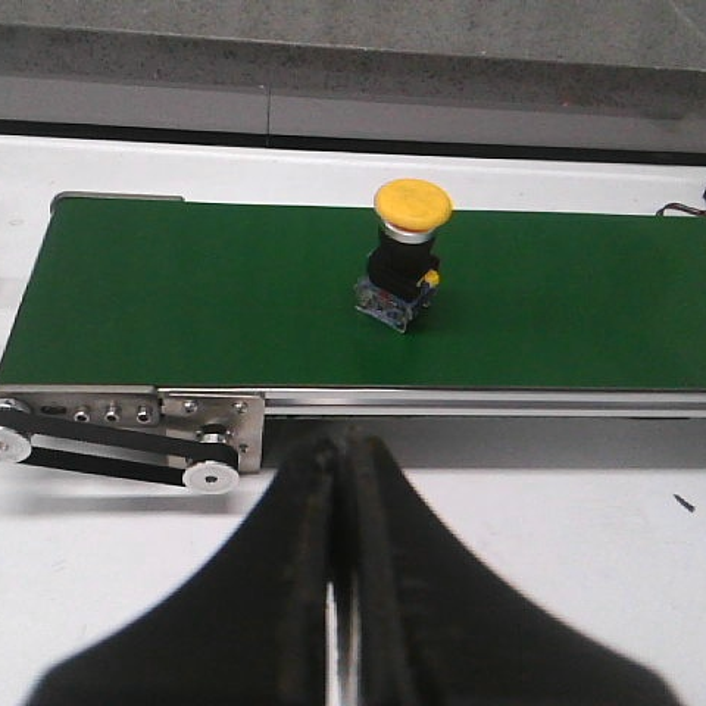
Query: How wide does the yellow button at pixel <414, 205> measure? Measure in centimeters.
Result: approximately 3.9 cm
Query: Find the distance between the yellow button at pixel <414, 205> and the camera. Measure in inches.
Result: approximately 14.0 in
